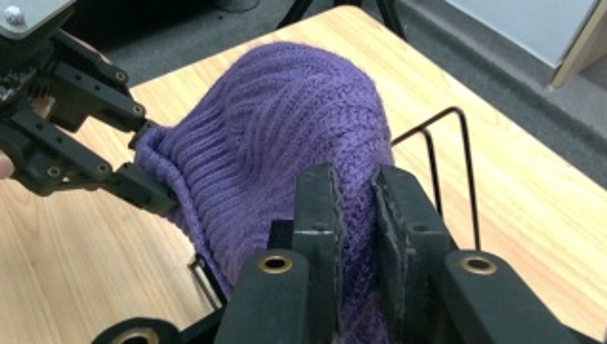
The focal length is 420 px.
What is the true 3D distance from the point at (x=518, y=69) to the point at (x=6, y=245) (cm)? Reply in plain English.
Answer:
Roughly 152.1 cm in a straight line.
how far away is the point at (x=260, y=325) from the camera in this shot
Use cm. Reply in plain English.
Answer:
About 5.6 cm.
Checking: how far is the point at (x=493, y=283) from my camera right now (cm)? Reply in plain English.
Answer:
6.3 cm or so.
From the camera, how far is the point at (x=163, y=211) (cm)? Reply in plain English.
Answer:
Maybe 23.8 cm.
What depth does the camera see the point at (x=355, y=190) at (cm)? Reply in plain English.
Answer:
Approximately 10.6 cm.
Need to know if the point at (x=518, y=69) is further from the camera than the point at (x=331, y=323). (yes/no)
Answer:
Yes
Find the depth of the point at (x=6, y=245). Use cm. Reply in plain English.
Answer:
Around 36.8 cm.
How long would a straight line from the point at (x=493, y=283) to the point at (x=355, y=190) be (cm)? Reply in plain English.
Answer:
About 4.7 cm, straight-line.
